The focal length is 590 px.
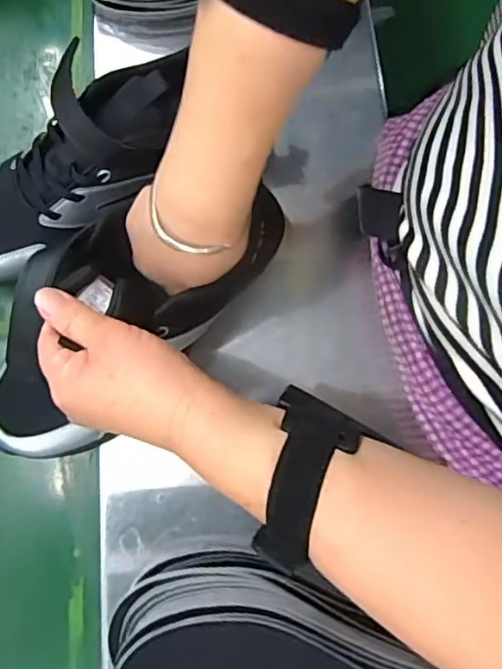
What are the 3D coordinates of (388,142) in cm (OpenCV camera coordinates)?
(10.0, -14.5, 43.0)

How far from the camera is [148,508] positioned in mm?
432

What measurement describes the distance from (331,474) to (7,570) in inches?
11.18

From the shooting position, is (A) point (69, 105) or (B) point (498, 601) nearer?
(B) point (498, 601)

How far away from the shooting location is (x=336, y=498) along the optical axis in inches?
10.85

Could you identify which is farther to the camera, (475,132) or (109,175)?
(109,175)

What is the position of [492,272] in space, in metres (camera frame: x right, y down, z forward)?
(0.090, -0.027, 0.238)

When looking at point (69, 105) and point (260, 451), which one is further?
point (69, 105)

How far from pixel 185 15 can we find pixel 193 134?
10.62 inches

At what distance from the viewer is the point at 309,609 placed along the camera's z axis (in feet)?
1.208

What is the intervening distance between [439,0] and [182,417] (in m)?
0.911

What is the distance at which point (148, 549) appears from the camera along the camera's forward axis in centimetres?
42.3

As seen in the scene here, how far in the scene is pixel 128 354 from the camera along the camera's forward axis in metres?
0.299

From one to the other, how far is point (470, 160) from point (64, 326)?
8.51 inches

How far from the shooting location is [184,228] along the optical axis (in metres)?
0.298

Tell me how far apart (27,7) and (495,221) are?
454 mm

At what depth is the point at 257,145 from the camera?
26.6 centimetres

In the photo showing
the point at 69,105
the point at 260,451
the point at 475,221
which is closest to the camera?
the point at 475,221

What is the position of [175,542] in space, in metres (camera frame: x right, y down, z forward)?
(-0.054, 0.132, 0.428)

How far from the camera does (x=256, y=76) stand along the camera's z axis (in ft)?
0.788

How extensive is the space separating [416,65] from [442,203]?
84.0 centimetres

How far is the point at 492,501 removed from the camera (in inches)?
11.00

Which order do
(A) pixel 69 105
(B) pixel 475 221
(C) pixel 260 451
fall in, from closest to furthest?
1. (B) pixel 475 221
2. (C) pixel 260 451
3. (A) pixel 69 105
